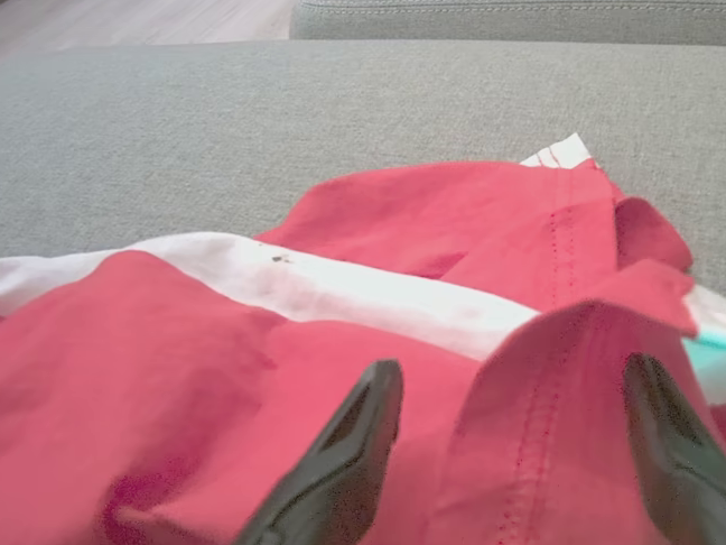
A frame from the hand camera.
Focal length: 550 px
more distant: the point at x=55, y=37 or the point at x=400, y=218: point at x=55, y=37
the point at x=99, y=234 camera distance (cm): 27.8
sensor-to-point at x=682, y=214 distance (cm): 17.8
